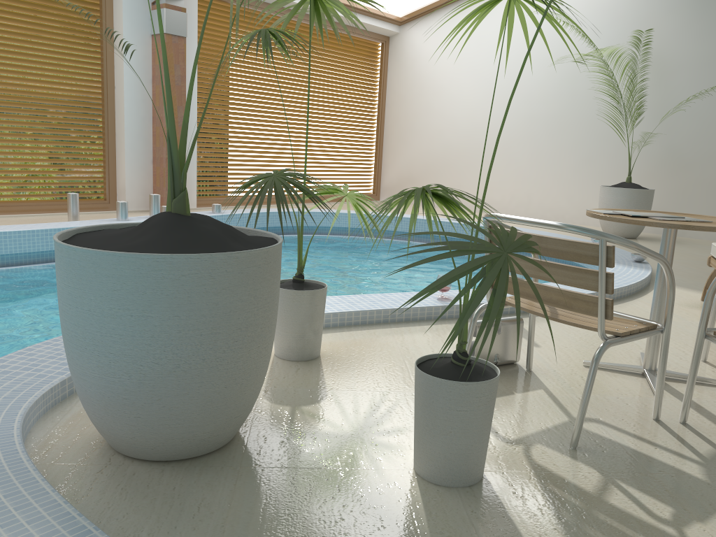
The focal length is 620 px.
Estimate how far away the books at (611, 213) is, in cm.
274.3
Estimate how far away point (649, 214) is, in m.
2.67
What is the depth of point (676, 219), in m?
2.60
